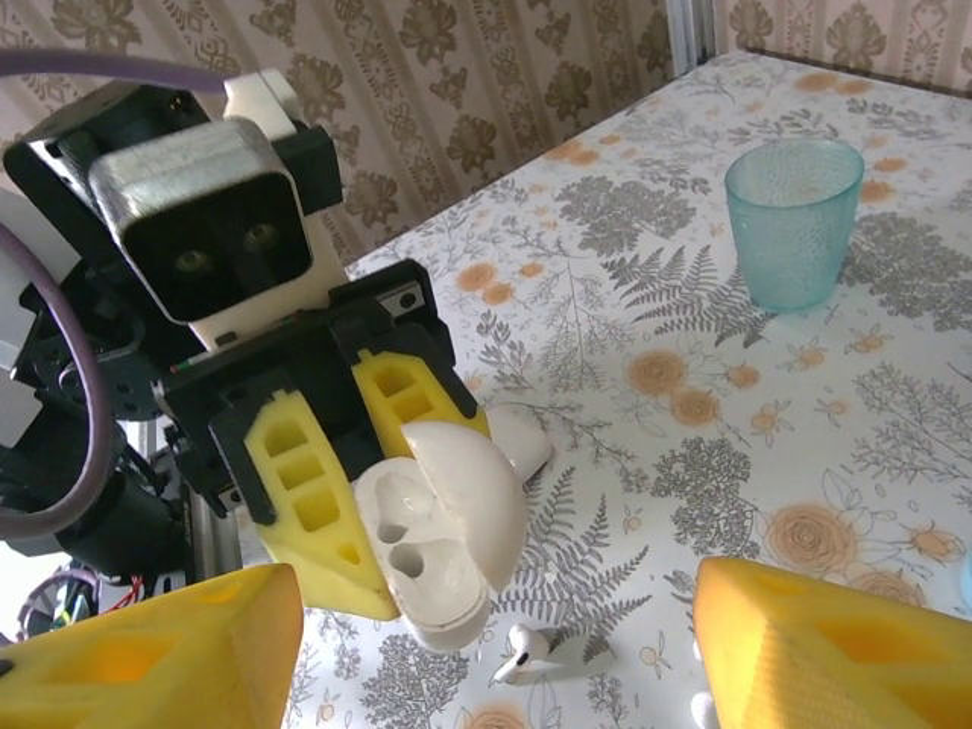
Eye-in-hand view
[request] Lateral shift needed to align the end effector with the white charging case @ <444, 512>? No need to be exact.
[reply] Left 1 centimetre
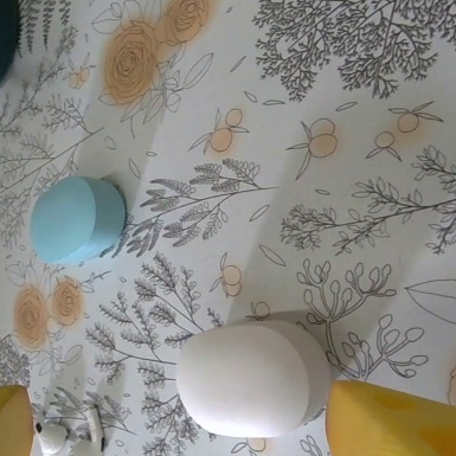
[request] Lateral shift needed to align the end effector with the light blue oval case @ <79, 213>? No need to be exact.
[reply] Left 5 centimetres
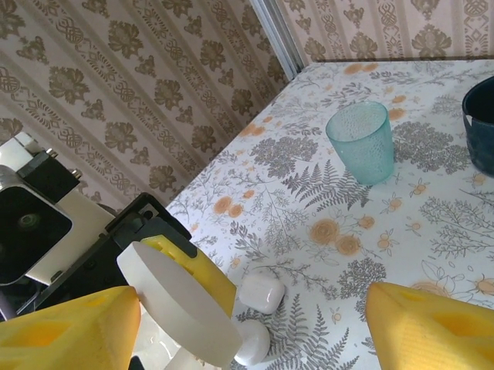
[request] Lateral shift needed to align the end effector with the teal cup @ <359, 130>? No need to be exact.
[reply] Right 15 centimetres
